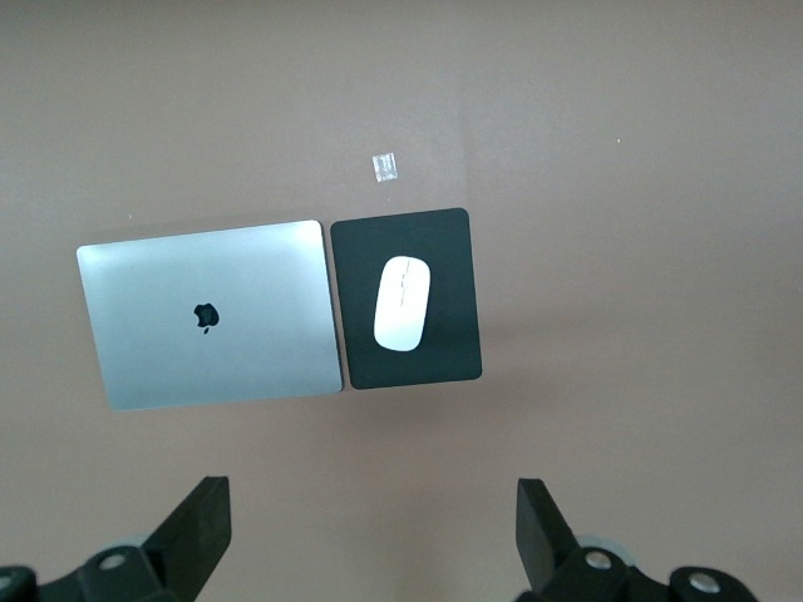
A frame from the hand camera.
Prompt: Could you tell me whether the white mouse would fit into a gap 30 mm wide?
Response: No.

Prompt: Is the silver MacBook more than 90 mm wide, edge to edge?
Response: Yes.

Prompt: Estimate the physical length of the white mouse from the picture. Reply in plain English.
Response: Best guess, 113 mm.

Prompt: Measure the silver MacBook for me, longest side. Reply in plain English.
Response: It comes to about 306 mm.

